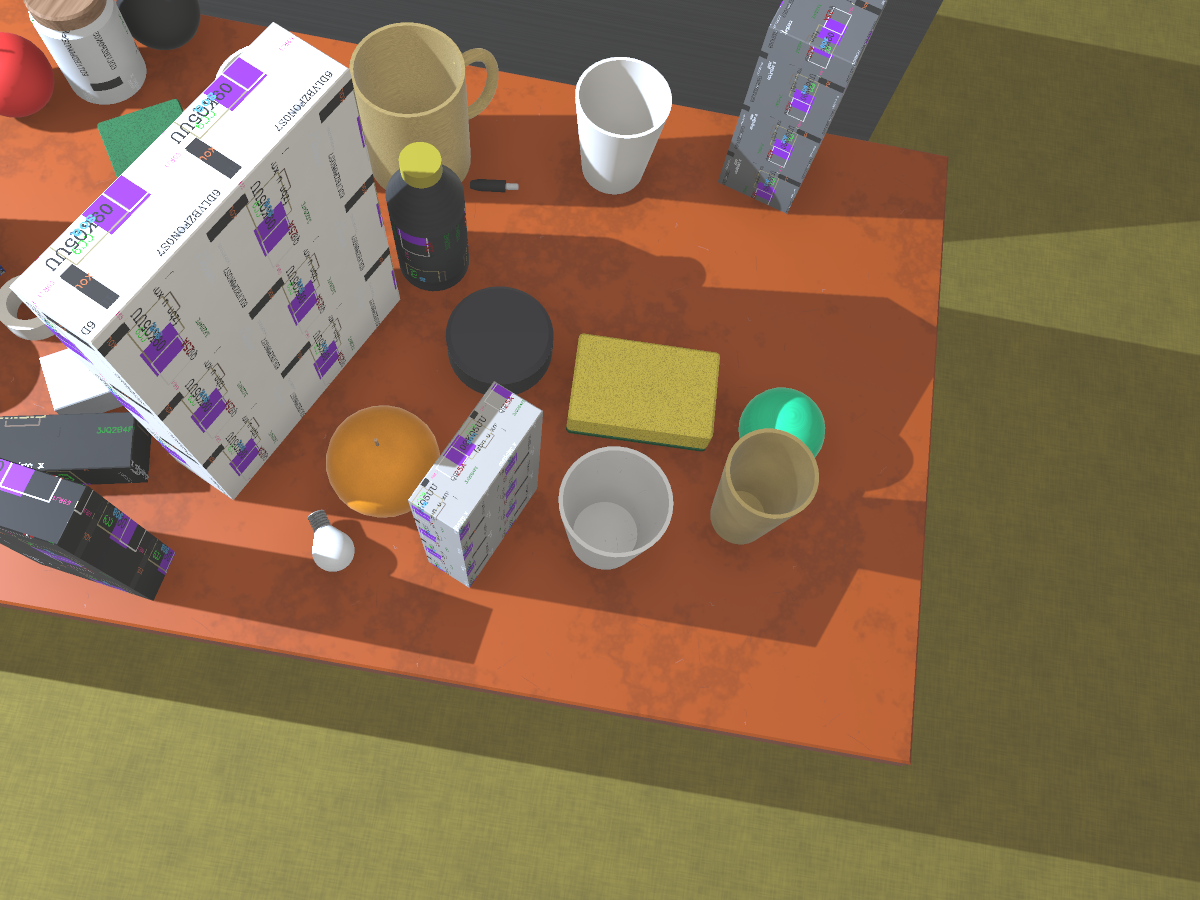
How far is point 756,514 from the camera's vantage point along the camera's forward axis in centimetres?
70.8

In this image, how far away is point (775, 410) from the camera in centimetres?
78.7

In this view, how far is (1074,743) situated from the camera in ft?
4.592

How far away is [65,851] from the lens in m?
1.260

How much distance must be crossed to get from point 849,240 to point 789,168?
95 mm

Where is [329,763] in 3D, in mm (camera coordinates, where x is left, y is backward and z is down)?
(341, -1317, 395)

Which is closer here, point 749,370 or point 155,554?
point 155,554

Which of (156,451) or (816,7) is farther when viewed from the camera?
(156,451)

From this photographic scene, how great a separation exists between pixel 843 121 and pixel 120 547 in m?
1.003

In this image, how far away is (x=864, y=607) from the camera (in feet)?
2.655

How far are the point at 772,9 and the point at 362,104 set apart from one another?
0.567 metres

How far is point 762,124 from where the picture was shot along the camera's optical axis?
831 millimetres

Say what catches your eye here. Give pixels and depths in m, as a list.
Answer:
- cup (614,506): 0.815 m
- can (499,339): 0.820 m

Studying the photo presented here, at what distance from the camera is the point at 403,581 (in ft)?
2.583

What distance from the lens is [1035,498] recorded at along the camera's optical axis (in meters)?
1.510

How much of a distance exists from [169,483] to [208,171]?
315mm

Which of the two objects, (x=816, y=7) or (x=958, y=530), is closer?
(x=816, y=7)

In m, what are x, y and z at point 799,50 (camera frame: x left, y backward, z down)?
(-0.143, -0.746, -0.285)
